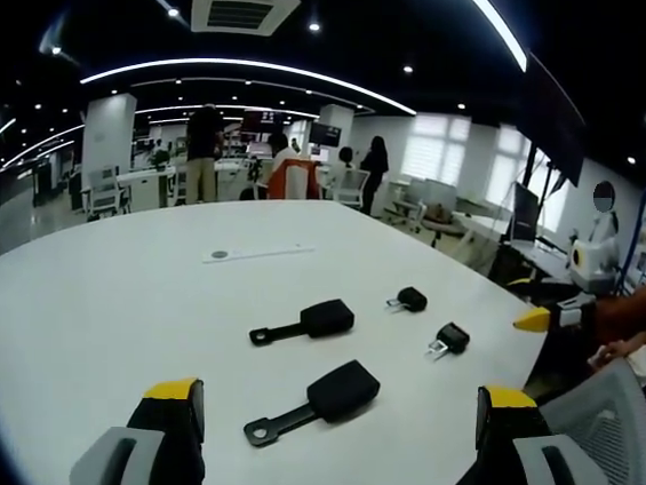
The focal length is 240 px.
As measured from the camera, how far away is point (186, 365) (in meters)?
0.242

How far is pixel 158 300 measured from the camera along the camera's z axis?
35.0 cm

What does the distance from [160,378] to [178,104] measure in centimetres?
675.0

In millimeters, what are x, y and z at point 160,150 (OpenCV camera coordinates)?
(-2198, -1325, 2607)

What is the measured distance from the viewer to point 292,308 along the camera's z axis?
1.294 ft

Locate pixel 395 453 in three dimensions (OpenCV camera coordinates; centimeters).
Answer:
(7.0, 20.9, 16.8)

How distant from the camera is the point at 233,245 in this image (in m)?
0.609

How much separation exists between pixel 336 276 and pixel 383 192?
12.683ft

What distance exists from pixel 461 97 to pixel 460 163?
4.415 feet

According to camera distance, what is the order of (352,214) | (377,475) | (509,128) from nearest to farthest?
(377,475) → (352,214) → (509,128)

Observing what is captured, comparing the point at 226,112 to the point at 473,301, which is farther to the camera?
the point at 226,112

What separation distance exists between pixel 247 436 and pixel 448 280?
59.4 cm

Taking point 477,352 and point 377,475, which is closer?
point 377,475

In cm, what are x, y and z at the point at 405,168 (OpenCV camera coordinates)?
(180.2, -169.8, 507.9)

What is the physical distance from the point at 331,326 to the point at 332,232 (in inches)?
19.85

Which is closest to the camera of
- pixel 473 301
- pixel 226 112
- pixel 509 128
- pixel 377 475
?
pixel 377 475

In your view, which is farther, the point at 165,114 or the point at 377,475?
the point at 165,114

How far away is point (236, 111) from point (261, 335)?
6.708 m

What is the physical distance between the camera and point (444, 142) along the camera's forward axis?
4.282m

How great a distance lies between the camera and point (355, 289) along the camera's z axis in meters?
0.478

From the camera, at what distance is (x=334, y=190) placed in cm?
318.7

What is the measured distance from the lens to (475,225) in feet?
5.590

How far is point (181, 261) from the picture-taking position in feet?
1.611
